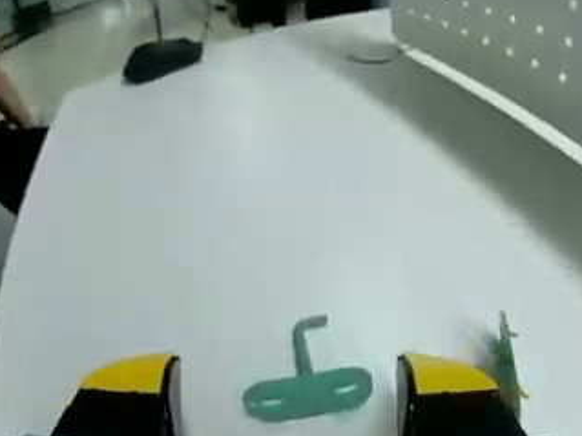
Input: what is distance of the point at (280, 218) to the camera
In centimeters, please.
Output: The depth is 20.9 centimeters.
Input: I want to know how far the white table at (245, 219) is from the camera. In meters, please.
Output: The white table at (245, 219) sits about 0.211 meters away.
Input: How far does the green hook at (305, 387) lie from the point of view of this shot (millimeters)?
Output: Roughly 122 millimeters from the viewpoint.
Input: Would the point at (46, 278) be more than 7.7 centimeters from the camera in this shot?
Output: yes
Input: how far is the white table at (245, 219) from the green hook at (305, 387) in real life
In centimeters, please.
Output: I get 11.0 centimeters.
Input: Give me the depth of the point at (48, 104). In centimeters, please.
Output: It's about 265.7 centimeters away.
